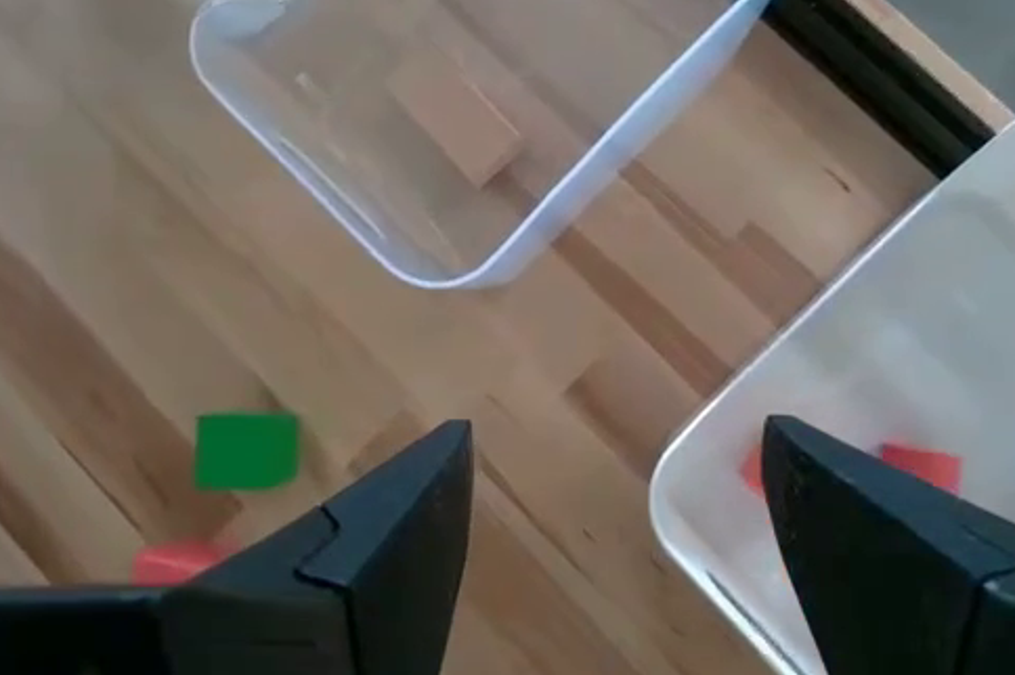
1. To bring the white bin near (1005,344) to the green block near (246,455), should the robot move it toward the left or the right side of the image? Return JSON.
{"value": "left"}
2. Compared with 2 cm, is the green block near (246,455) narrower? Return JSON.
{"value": false}
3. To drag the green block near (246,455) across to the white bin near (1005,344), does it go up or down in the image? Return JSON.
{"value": "up"}
